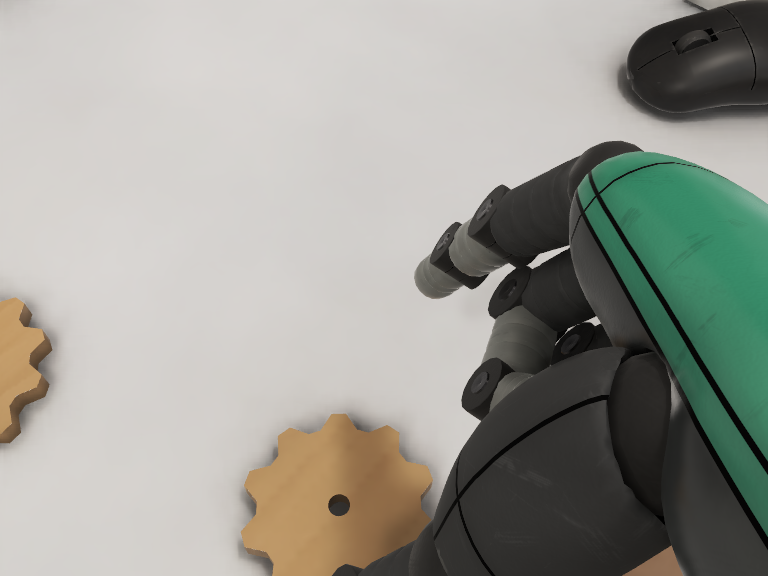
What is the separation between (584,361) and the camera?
0.334ft

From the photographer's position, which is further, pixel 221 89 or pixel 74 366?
pixel 221 89

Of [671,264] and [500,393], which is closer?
[671,264]

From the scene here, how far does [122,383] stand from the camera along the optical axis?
299 mm

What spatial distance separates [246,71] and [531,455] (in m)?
0.354

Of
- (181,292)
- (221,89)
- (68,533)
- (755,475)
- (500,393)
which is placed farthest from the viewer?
(221,89)

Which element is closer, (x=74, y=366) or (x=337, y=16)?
(x=74, y=366)

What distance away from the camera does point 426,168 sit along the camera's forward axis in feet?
1.214

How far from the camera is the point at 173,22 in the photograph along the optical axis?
1.411 feet

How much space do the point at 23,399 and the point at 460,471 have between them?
0.237 metres

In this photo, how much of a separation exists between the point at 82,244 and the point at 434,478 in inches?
7.65

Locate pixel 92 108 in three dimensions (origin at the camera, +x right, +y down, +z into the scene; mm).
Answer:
(-156, -96, 388)

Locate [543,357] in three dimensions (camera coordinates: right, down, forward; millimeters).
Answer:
(38, 17, 174)

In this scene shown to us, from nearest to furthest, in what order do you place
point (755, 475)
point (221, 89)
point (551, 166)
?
point (755, 475) < point (551, 166) < point (221, 89)

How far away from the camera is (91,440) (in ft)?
0.936

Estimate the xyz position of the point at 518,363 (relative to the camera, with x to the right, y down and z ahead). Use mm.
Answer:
(31, 18, 169)

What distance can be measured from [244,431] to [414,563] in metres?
0.176

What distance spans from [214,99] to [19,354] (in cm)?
17.2

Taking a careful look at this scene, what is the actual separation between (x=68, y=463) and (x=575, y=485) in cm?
24.0

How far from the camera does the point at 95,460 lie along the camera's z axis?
28.1cm

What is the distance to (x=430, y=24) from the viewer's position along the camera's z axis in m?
0.435

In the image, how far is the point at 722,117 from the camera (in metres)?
0.396

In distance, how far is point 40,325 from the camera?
314 millimetres
